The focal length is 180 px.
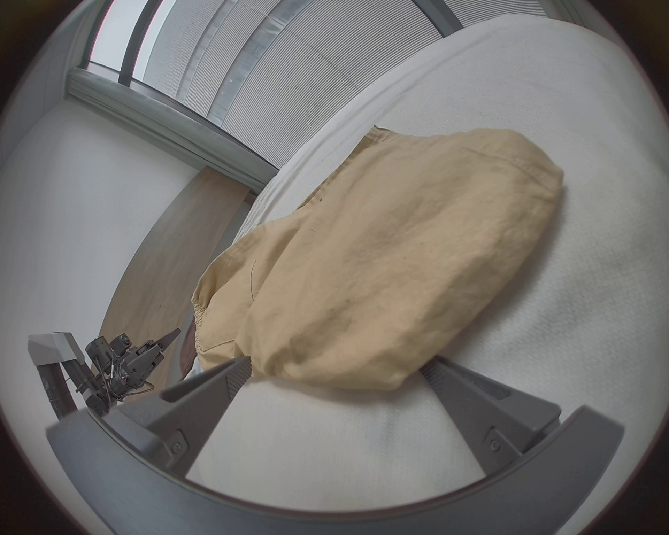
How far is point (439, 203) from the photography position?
0.080 metres

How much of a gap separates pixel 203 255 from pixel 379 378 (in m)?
1.114

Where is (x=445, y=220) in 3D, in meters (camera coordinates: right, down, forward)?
(0.053, -0.023, 0.077)

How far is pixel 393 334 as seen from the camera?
0.074 metres

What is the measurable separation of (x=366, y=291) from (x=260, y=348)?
0.109 meters

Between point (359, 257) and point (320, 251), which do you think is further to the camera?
point (320, 251)

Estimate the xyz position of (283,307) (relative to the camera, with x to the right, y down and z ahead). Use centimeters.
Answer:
(-4.0, 3.1, 13.9)

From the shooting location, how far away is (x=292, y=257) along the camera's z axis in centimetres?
16.9

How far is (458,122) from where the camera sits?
0.388ft

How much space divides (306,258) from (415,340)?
0.363 ft

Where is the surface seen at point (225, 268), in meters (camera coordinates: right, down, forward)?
(-0.193, 0.001, 0.294)

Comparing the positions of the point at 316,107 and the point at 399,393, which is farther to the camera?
the point at 316,107

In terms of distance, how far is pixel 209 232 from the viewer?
3.103 ft

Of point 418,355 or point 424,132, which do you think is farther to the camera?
point 424,132

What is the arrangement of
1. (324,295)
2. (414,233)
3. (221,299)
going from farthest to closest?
1. (221,299)
2. (324,295)
3. (414,233)

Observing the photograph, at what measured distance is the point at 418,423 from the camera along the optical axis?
6.3 centimetres

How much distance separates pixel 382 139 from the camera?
0.196m

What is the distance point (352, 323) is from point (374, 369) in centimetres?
2.7

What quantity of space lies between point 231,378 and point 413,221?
119 millimetres

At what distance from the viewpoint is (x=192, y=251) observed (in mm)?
846

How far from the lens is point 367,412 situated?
84 millimetres

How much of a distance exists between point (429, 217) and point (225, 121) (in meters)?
1.452

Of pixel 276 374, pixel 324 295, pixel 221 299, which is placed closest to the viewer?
pixel 324 295
